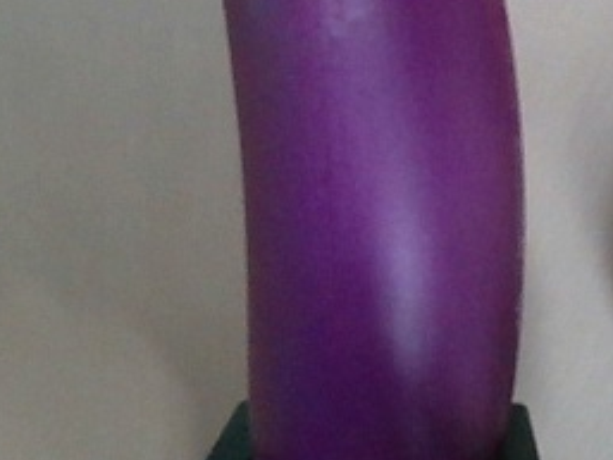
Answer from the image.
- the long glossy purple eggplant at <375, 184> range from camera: 4.6 inches
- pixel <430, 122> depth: 4.6 inches
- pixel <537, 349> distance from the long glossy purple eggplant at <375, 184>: 2.8 inches
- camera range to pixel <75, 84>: 7.1 inches
